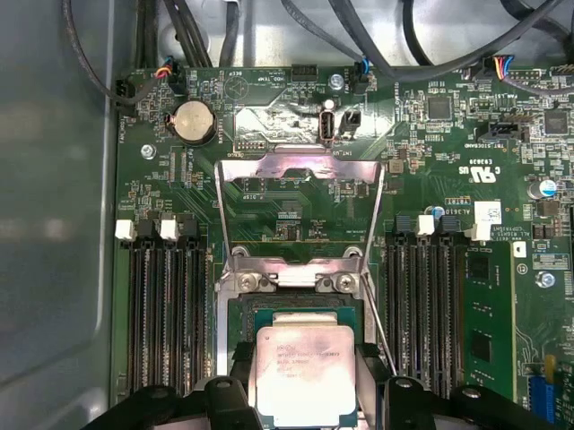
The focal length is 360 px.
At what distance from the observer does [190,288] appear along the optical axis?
17.2 cm

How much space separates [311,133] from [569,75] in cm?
13.3

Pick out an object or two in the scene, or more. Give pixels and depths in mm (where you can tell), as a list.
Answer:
- coin battery (195, 121): 173 mm
- thin wire locking lever (387, 348)
- cpu cover (300, 167)

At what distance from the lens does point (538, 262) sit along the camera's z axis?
171 millimetres

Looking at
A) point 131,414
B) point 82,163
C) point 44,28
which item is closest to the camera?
point 131,414

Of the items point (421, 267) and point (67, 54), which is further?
point (421, 267)

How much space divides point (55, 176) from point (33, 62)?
0.04m

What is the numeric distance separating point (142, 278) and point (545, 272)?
0.19 metres

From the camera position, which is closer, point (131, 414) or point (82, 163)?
point (131, 414)

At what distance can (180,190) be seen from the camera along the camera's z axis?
0.18 m

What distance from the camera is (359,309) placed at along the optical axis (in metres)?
0.17

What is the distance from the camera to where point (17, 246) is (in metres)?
0.12

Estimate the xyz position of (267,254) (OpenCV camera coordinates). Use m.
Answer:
(-0.008, 0.017, 0.174)

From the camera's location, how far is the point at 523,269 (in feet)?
0.56

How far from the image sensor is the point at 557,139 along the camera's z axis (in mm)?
175

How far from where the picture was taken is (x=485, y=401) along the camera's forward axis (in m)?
0.10

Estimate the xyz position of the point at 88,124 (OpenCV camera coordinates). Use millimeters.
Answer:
(-89, -42, 159)

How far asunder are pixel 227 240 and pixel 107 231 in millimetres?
58
